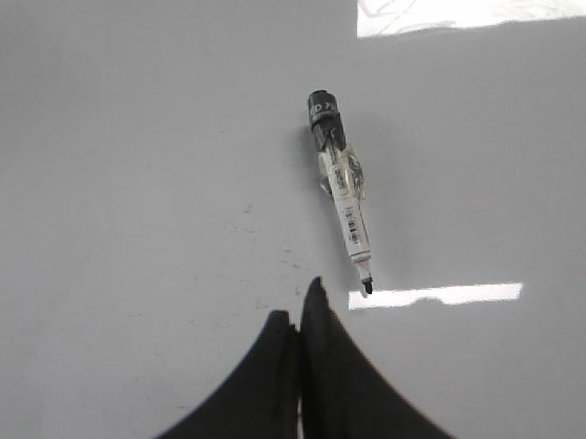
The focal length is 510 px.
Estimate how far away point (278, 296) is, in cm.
34.0
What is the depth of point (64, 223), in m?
0.353
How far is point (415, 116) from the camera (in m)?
0.363
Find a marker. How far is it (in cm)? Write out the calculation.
Position in the image: (341, 175)
Endpoints: (325, 91), (362, 284)
Apparent size = sqrt((362 - 325)**2 + (284 - 91)**2) = 197 px
Physical size ~ 12.2 cm
Depth = focal length * physical size / apparent size = 510 * 12.2 / 197 = 31.6 cm
